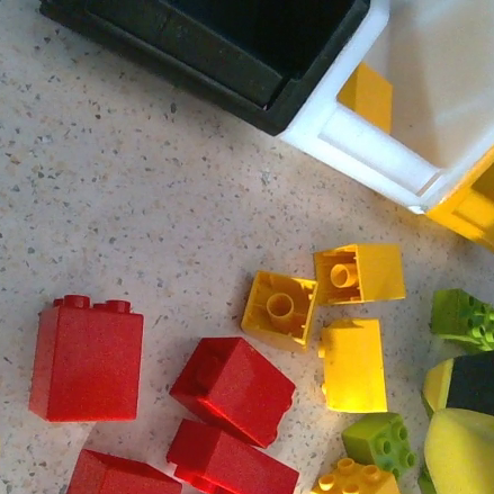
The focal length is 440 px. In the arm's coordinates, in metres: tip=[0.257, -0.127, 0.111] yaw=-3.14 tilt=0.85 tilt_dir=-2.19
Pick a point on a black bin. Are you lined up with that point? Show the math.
Black bin: at (215, 46)
Spot straight below the gripper: (97, 399)
Offset right in the image ≈ 0.040 m
Offset up in the image ≈ 0.146 m
Image right, in the arm's axes = (cos(yaw), sin(yaw)) = (cos(-3.14), sin(-3.14)) = (-1.000, -0.002)
Image up, in the arm's axes = (-sin(yaw), cos(yaw)) = (0.002, -1.000)
Move = offset right · image right + offset up · image up = 0.040 · (-1.000, -0.002) + 0.146 · (0.002, -1.000) = (-0.040, -0.146) m
Target = tip + move = (0.257, -0.127) + (-0.040, -0.146) = (0.217, -0.273) m
Length of the move = √((-0.040)² + (-0.146)²) = 0.151 m
Lined up (within 0.02 m)? 0.151 ≥ 0.02, so no
